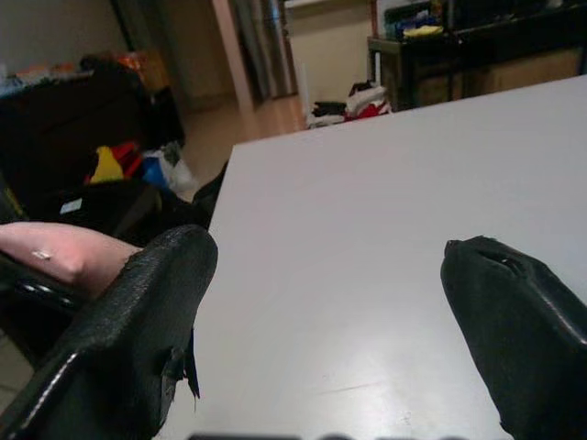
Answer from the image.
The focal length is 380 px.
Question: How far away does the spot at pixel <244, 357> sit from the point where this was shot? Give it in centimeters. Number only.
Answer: 28.7

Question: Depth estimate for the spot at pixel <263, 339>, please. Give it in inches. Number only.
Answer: 11.8

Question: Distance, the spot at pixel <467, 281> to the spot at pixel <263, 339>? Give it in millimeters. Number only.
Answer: 235

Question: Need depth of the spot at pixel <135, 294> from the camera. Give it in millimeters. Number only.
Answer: 66

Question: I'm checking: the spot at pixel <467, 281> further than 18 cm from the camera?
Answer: No.

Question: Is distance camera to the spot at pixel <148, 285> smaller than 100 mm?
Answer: Yes.

